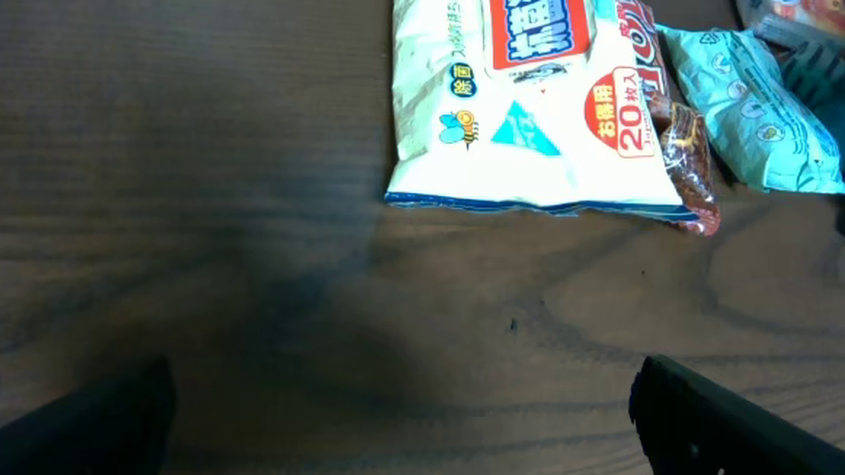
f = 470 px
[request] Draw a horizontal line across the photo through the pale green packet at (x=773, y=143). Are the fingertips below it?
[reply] yes
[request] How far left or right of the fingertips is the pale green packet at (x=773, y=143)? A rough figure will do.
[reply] 0.20 metres right
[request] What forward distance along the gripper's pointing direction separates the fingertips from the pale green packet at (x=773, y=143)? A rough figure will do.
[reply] 0.17 metres
